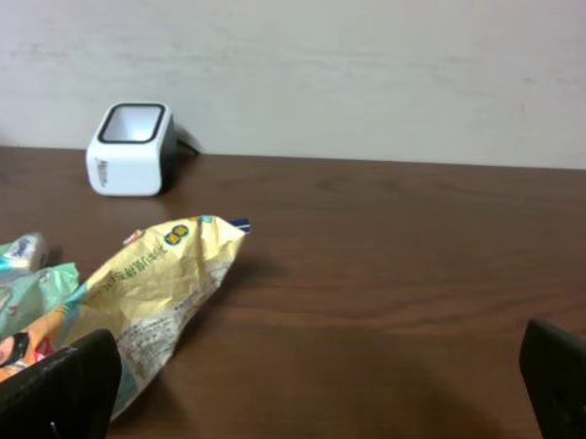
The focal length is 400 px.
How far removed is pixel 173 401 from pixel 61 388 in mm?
214

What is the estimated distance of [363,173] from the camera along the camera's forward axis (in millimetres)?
561

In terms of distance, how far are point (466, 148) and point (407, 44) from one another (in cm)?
17.9

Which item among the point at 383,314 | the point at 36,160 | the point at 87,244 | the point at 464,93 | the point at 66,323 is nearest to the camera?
the point at 66,323

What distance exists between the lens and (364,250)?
0.40 metres

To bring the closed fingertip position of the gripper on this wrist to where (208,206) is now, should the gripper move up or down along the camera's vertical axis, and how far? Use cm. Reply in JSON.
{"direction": "up", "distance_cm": 5.0}

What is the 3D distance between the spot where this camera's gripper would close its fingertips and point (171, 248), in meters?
0.20

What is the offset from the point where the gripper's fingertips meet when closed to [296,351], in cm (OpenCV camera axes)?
(-0.2, 6.5, 20.4)

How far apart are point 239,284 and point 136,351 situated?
12.0cm

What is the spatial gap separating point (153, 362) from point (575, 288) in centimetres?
36.5

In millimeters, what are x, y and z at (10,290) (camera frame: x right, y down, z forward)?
(-205, 52, 295)

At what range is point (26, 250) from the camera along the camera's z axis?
355 mm

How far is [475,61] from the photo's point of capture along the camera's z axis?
52.0 centimetres

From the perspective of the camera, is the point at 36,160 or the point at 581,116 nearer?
the point at 581,116

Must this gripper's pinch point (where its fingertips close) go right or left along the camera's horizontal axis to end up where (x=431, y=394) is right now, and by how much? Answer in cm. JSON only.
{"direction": "right", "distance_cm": 9.0}

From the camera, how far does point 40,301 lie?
297 millimetres

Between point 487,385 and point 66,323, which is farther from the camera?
point 487,385

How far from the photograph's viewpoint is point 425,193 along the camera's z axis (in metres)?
0.51

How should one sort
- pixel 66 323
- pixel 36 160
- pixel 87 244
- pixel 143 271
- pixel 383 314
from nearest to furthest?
pixel 66 323 → pixel 143 271 → pixel 383 314 → pixel 87 244 → pixel 36 160

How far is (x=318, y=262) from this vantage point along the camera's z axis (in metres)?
0.39

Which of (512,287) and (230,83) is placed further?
(230,83)

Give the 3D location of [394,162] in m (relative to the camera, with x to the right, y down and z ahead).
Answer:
(0.154, -0.086, 0.590)

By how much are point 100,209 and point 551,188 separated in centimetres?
58.2

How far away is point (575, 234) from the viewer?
427 millimetres

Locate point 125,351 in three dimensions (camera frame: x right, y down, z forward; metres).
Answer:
(-0.104, 0.083, 0.251)

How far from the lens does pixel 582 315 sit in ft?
1.06

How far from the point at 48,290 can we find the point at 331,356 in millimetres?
219
